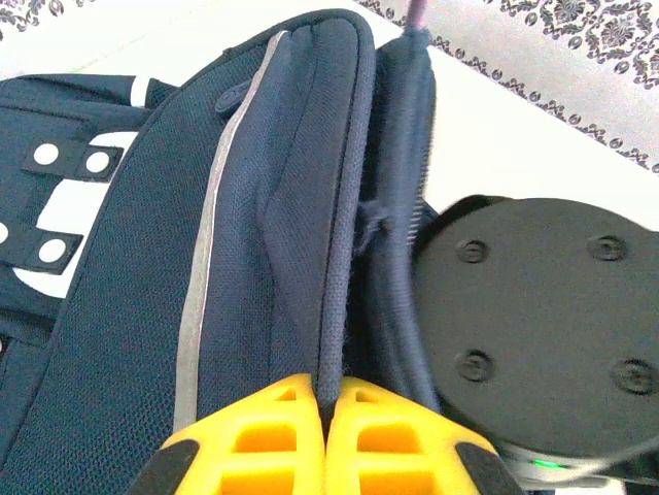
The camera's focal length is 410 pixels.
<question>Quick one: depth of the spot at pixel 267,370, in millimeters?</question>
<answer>approximately 118 millimeters</answer>
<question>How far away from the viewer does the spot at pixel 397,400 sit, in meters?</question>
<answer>approximately 0.078 meters</answer>
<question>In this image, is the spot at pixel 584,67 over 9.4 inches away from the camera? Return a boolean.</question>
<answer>true</answer>
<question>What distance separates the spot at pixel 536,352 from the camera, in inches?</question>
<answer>approximately 3.2 inches</answer>
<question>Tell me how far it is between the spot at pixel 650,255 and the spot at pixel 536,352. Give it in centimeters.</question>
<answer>approximately 3.1 centimeters</answer>
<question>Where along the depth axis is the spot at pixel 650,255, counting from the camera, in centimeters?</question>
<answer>approximately 8.2 centimeters</answer>
